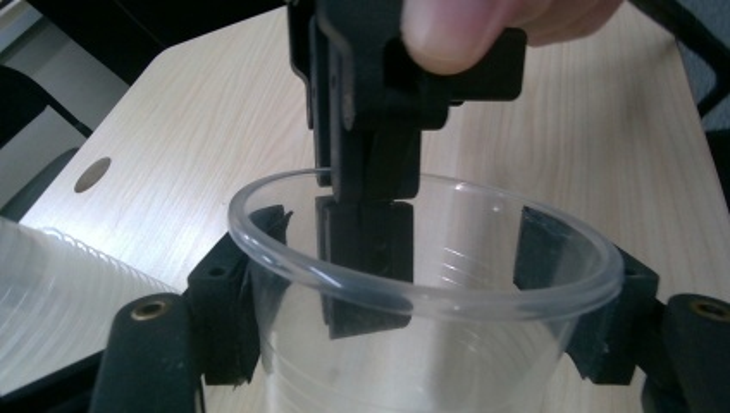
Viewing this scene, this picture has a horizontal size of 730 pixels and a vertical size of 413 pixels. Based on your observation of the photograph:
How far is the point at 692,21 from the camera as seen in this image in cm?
18.2

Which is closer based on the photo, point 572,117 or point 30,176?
point 572,117

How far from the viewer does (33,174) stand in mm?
1207

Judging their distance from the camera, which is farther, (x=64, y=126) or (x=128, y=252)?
(x=64, y=126)

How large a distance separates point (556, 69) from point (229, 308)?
228 millimetres

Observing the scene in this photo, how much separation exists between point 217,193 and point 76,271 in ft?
0.48

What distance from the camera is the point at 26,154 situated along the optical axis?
3.910ft

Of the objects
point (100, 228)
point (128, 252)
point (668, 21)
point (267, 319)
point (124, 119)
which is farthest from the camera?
point (124, 119)

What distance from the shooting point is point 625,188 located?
164 mm

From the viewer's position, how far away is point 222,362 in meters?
0.07

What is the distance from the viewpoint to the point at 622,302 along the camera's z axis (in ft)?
0.23

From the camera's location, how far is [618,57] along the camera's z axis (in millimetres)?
206

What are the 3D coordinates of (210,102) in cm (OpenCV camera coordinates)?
(-16.0, -10.9, 38.9)

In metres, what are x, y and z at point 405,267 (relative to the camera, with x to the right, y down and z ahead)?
(0.011, 0.016, 0.096)

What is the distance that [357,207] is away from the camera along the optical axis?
0.308 ft

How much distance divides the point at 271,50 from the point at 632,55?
0.33 meters

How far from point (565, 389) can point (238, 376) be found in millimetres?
115

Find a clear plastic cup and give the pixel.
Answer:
(431, 343)
